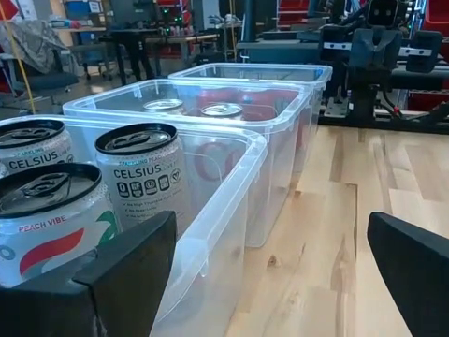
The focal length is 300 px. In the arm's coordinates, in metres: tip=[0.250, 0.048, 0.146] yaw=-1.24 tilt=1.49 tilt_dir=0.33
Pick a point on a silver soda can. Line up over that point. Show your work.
Silver soda can: at (31, 143)
Where the gripper would land: below the image
Offset right in the image: about -0.157 m
Offset up in the image: about 0.101 m
Image right, in the arm's axes = (cos(yaw), sin(yaw)) = (cos(-1.24), sin(-1.24)) = (0.325, -0.946)
Image up, in the arm's axes = (-sin(yaw), cos(yaw)) = (0.946, 0.325)
Move = offset right * image right + offset up * image up = -0.157 * (0.325, -0.946) + 0.101 * (0.946, 0.325) = (0.045, 0.181) m
New position = tip + move = (0.250, 0.048) + (0.045, 0.181) = (0.295, 0.229) m
Distance to move = sqrt(0.045^2 + 0.181^2) = 0.187 m
Already lined up (within 0.02 m)? 0.187 >= 0.02, so no
